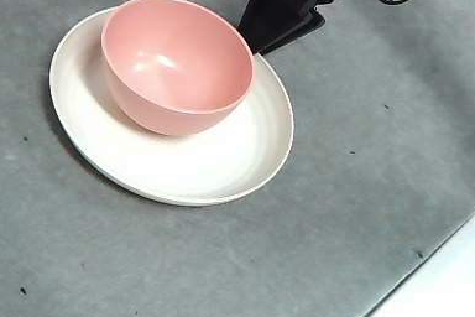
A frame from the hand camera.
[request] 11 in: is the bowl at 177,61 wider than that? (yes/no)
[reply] no
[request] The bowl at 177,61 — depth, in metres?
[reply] 0.482 m
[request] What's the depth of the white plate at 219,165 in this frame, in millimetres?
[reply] 450 mm
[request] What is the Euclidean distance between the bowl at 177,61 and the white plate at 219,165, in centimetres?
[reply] 10.4 cm
